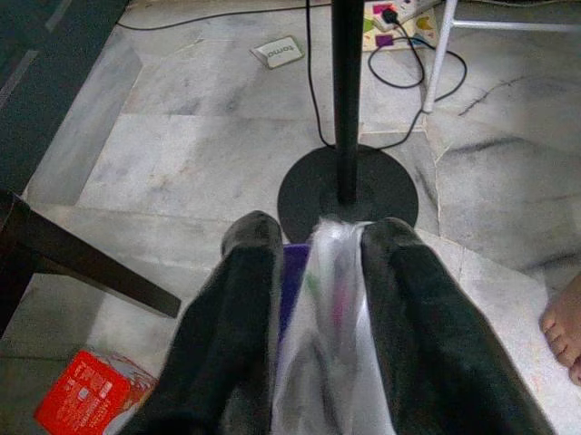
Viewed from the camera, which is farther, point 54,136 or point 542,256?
point 54,136

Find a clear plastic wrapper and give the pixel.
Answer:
[320,327]

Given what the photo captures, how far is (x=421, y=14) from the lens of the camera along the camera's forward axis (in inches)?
38.14

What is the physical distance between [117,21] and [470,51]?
1002 millimetres

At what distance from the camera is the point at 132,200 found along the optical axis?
0.850 m

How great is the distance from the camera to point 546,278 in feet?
2.208

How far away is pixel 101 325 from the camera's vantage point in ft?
2.394

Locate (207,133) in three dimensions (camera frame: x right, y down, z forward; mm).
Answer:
(-201, -201, 904)

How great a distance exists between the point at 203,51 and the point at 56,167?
0.490m

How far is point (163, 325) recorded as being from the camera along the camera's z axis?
0.716 m

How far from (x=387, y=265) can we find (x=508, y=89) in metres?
0.970

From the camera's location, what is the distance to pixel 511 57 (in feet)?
2.925

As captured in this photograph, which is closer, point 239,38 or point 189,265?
point 189,265

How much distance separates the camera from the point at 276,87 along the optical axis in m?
0.938

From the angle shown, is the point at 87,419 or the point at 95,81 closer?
the point at 87,419

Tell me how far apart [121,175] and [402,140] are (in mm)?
662

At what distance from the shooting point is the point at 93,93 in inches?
39.53

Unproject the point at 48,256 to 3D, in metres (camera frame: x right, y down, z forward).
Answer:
(-0.265, 0.044, 0.407)
